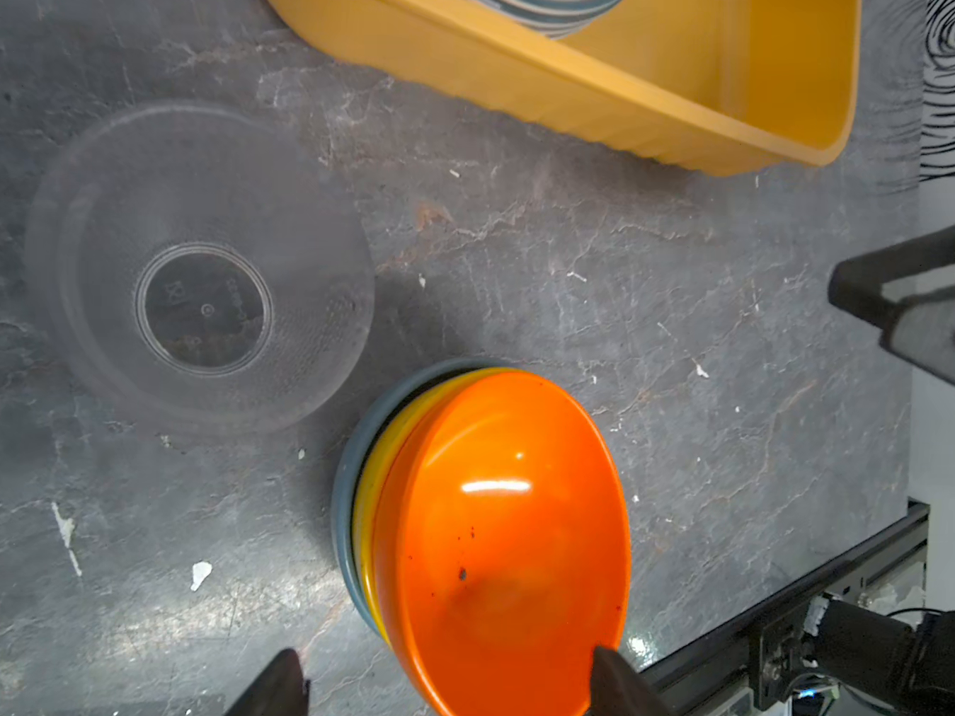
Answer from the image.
[request] gripper has to go right for the orange bowl seen at (x=502, y=555)?
[reply] yes
[request] How much approach distance remains between the fingertips and the orange bowl seen at (x=502, y=555)?
[reply] 9.3 cm
